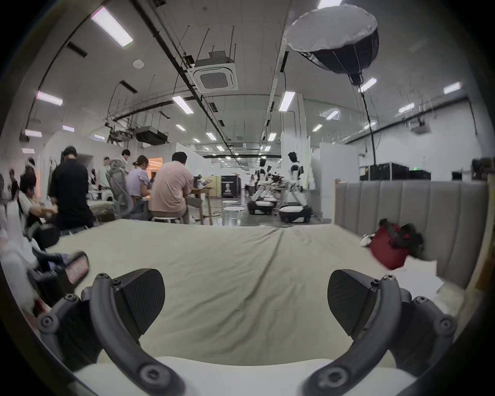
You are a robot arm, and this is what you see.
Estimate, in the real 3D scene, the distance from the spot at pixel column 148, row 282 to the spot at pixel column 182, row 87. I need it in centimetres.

~645.4 centimetres

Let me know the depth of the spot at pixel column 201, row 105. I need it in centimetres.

~414.8 centimetres

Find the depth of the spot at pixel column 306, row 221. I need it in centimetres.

~288.9 centimetres

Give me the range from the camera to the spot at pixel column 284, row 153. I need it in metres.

~5.644 metres

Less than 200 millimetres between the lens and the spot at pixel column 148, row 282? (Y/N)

Y

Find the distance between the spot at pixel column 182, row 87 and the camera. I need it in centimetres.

~422.3 centimetres

